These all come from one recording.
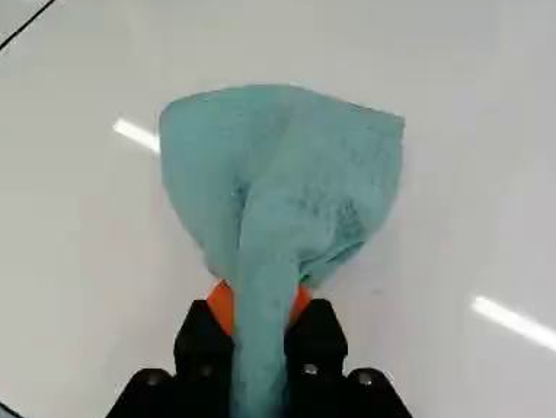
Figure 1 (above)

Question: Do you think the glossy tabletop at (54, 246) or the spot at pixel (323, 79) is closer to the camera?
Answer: That's the glossy tabletop at (54, 246).

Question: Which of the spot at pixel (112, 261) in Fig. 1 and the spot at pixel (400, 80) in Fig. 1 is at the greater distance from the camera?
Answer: The spot at pixel (400, 80) in Fig. 1 sits farther back.

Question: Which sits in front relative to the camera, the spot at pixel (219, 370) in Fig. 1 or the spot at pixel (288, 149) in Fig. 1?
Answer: It's the spot at pixel (219, 370) in Fig. 1.

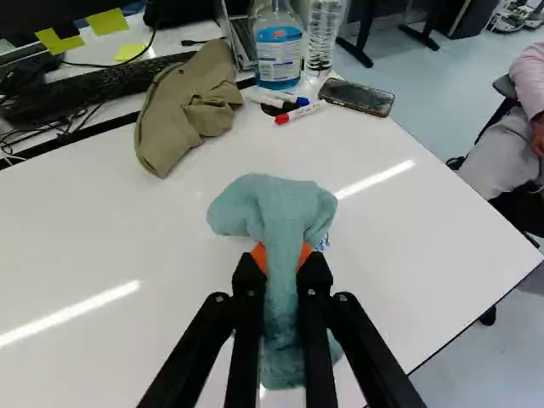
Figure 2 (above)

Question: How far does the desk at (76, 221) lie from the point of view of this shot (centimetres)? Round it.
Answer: About 32 cm from the camera.

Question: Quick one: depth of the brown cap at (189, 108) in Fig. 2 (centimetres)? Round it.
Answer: 38 cm.

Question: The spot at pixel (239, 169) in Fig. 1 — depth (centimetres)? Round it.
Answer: Around 18 cm.

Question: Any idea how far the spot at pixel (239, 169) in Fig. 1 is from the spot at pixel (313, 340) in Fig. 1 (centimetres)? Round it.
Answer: 10 cm

